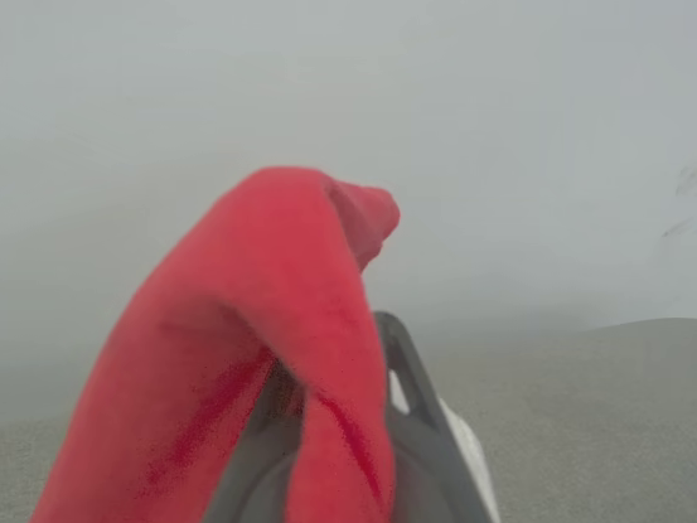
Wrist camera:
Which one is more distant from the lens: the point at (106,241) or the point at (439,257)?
The point at (439,257).
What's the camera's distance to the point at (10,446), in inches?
About 15 inches.
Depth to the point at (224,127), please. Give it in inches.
About 20 inches.
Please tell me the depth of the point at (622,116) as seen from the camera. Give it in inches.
About 25 inches.
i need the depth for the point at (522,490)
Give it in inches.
About 17 inches.
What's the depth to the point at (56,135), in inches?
About 18 inches.
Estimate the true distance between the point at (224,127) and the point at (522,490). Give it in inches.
About 14 inches.
